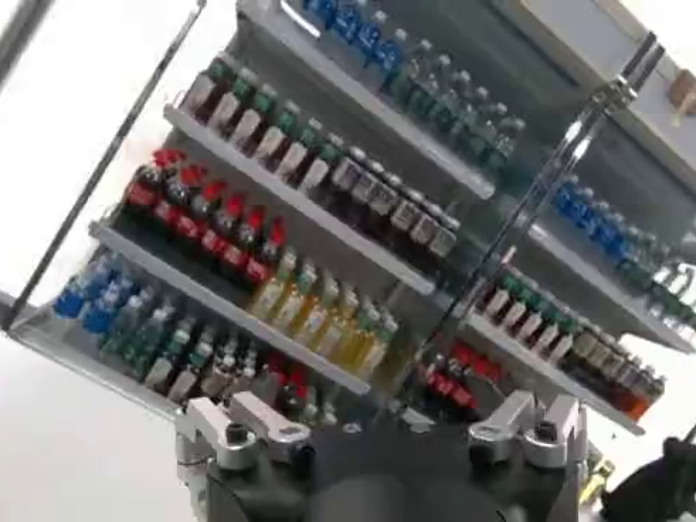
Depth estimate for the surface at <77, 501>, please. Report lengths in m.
0.38 meters

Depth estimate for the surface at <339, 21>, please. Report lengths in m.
1.29 meters

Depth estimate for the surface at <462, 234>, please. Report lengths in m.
1.43 meters

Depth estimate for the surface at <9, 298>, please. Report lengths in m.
1.77 meters

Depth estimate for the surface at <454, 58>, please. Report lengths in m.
1.49 meters

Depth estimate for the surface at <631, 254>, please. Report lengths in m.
1.57 meters

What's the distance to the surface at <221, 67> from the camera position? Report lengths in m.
1.24 meters

